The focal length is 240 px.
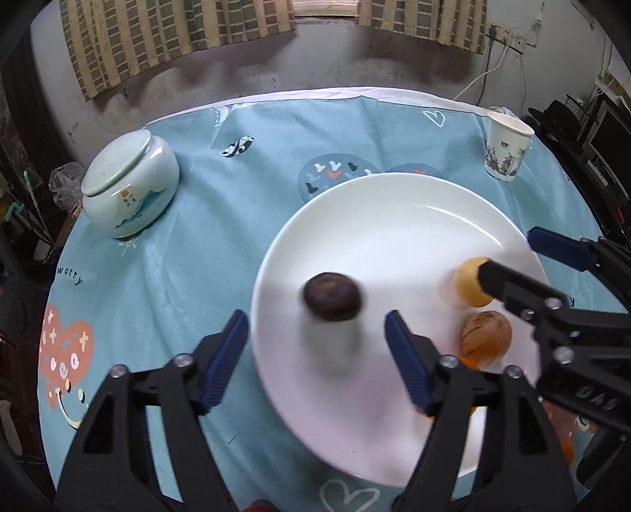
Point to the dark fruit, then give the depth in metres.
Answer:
[332,296], 0.158 metres

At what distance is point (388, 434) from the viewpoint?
122 millimetres

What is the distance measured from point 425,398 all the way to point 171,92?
108.3cm

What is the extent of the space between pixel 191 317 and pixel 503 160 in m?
0.395

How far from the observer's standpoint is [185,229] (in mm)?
225

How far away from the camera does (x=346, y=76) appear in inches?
28.34

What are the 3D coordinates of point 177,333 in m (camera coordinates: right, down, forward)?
(-0.110, 0.067, 0.163)

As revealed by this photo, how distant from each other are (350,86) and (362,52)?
153mm

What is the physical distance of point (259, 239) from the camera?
21.3 cm

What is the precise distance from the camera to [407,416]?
129mm

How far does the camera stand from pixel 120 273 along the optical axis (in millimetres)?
199

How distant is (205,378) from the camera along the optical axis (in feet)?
0.224

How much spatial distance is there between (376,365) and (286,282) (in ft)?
0.290

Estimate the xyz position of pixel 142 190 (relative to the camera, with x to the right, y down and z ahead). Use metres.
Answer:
(-0.176, -0.061, 0.197)

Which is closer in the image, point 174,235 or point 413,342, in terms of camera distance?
point 413,342

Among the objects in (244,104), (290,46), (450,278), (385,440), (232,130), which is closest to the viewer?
(385,440)

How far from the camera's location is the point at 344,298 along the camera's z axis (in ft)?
0.517

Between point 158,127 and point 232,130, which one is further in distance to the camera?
point 158,127
